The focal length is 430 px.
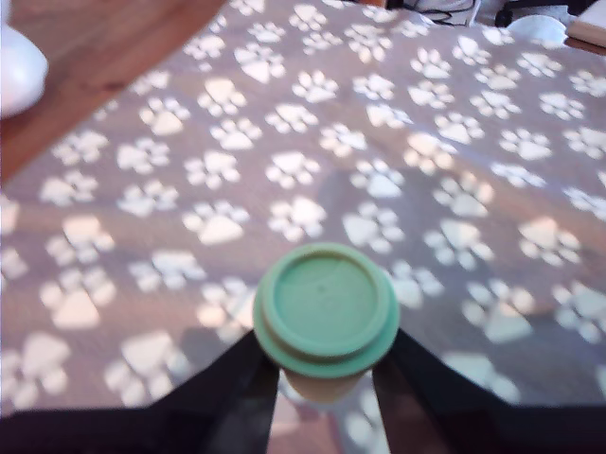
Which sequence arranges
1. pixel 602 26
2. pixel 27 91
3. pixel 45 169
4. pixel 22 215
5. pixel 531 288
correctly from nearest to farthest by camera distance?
pixel 531 288 → pixel 22 215 → pixel 45 169 → pixel 27 91 → pixel 602 26

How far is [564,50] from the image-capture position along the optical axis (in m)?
0.36

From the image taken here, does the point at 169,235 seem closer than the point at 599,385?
No

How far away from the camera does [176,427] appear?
0.199 feet

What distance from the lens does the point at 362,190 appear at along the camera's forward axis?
0.26 meters

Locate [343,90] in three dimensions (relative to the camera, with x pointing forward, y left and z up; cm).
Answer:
(32.1, -3.0, 10.2)

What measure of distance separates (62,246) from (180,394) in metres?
0.17

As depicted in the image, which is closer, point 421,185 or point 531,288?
point 531,288

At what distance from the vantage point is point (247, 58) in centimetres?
34.4

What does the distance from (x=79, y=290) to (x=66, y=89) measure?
18.5 centimetres

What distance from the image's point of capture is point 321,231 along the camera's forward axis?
236 mm

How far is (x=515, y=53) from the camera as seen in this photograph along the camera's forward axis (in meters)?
0.35

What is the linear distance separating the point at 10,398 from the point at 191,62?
0.26 metres

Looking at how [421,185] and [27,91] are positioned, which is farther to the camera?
[27,91]

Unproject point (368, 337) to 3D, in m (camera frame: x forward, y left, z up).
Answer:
(0.094, -0.014, -0.024)

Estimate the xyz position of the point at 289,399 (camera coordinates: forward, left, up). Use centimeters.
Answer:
(18.0, 0.6, -7.2)

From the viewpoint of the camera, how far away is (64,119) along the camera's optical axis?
0.30m

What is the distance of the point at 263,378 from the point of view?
10.7cm

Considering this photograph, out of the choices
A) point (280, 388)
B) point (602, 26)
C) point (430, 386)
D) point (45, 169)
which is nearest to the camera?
point (430, 386)

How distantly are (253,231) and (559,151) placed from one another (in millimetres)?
205

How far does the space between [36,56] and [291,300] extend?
1.004ft

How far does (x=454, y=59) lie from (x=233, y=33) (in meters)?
0.18

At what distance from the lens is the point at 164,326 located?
19.7cm
